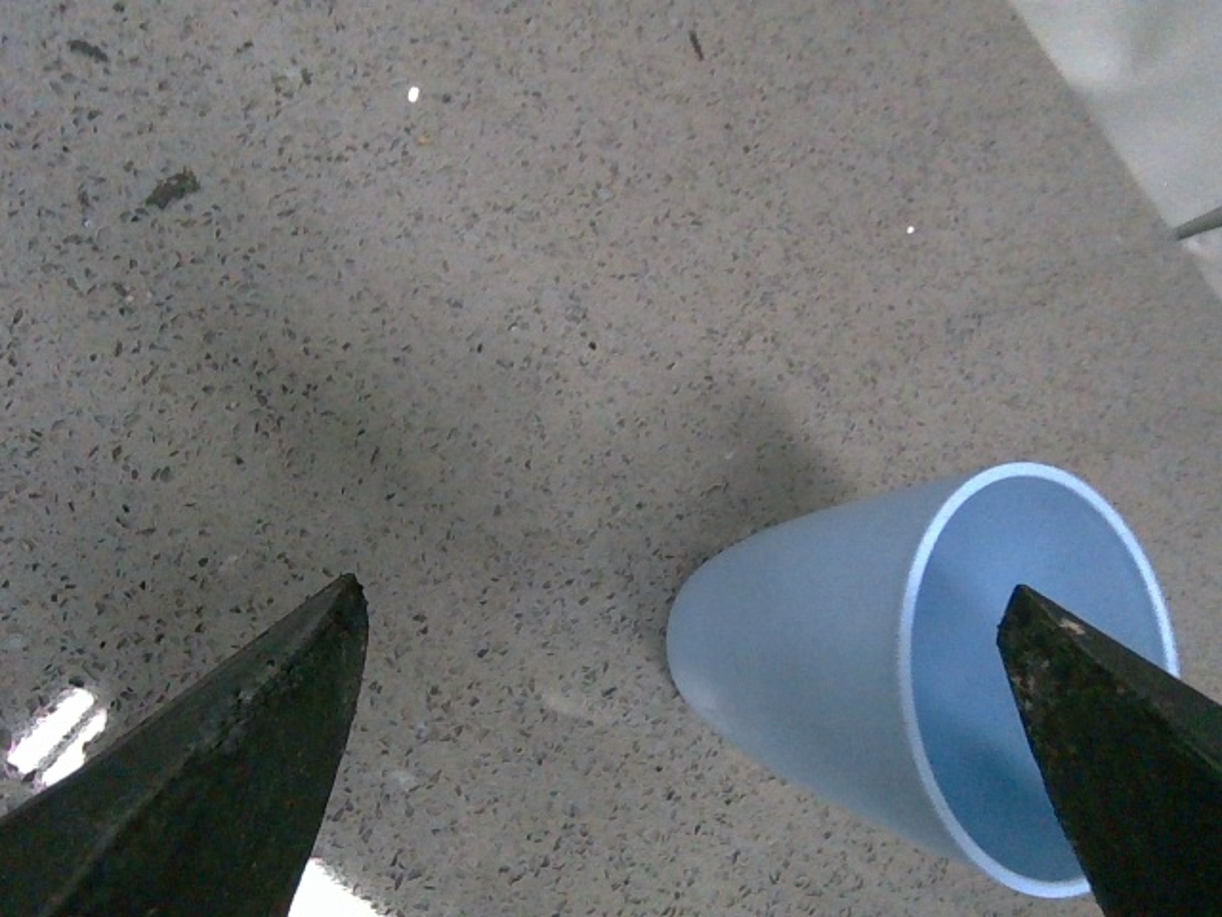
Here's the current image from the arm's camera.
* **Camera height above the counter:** 19.8 centimeters.
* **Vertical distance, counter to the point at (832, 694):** 8.5 centimeters.
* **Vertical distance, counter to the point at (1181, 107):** 3.3 centimeters.
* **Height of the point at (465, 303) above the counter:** 0.0 centimeters.
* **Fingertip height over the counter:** 10.9 centimeters.
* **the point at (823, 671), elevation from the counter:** 8.3 centimeters.
